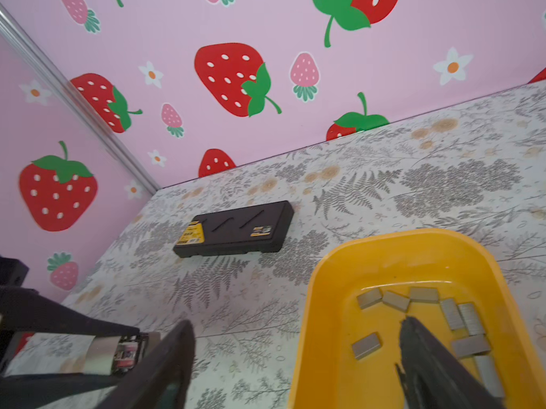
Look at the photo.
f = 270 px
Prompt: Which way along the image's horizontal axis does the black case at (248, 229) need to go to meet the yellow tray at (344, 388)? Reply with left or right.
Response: Right.

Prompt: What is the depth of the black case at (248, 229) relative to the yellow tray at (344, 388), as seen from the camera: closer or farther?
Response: Farther.

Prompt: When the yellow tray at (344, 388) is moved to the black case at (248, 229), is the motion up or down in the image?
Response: Up.

